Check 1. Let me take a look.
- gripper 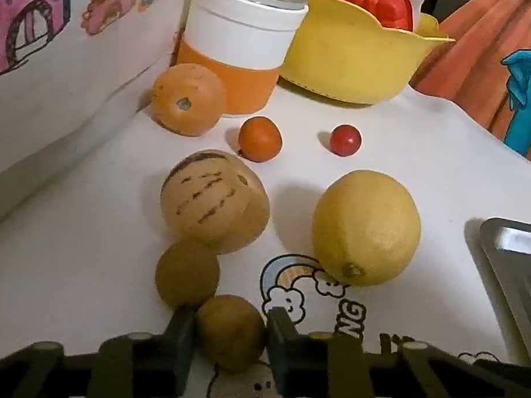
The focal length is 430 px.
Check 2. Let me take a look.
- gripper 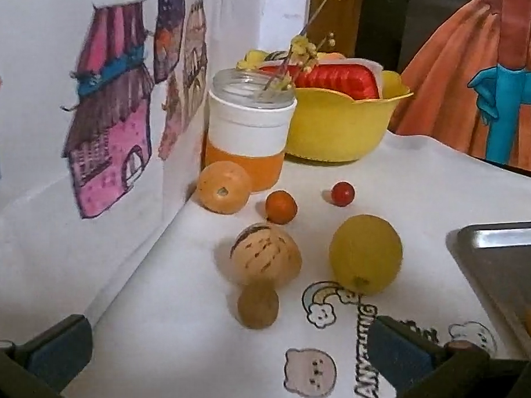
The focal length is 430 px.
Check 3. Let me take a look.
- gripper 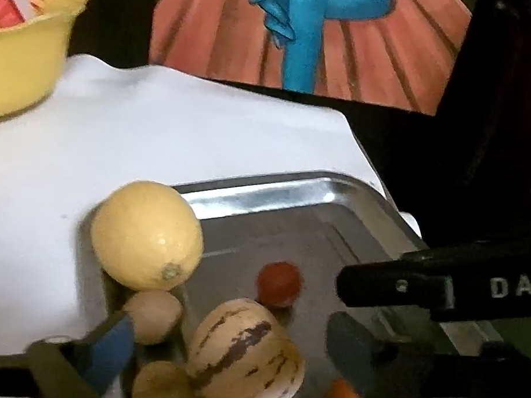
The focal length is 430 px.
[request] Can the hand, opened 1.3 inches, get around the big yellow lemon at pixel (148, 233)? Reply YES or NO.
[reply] NO
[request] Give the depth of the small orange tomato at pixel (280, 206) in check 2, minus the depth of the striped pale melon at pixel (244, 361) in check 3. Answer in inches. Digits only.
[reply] 8.7
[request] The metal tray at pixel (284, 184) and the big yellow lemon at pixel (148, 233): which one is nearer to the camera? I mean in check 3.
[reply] big yellow lemon
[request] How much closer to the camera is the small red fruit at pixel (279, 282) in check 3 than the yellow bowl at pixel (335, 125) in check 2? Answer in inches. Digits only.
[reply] 8.8
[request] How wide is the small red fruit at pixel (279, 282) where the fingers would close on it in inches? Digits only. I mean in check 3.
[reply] 1.0
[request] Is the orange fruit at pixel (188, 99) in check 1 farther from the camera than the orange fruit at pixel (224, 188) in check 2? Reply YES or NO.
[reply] NO
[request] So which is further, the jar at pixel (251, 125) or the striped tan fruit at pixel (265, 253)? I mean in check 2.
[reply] jar
